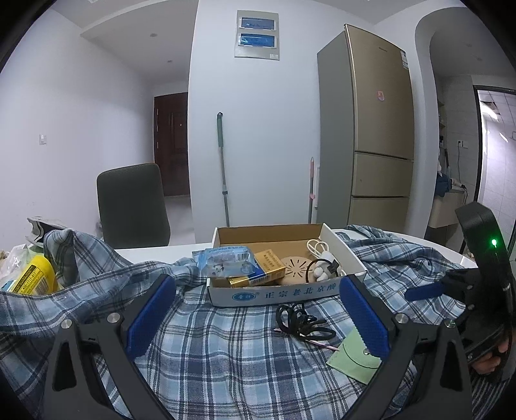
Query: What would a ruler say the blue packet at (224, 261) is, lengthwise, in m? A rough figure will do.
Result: 0.08 meters
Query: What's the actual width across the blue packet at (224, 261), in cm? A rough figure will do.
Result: 4 centimeters
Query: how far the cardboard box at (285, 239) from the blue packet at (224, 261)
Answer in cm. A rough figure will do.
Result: 20 centimeters
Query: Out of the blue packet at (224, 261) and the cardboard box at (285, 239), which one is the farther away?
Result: The cardboard box
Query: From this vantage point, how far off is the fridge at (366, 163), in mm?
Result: 940 millimeters
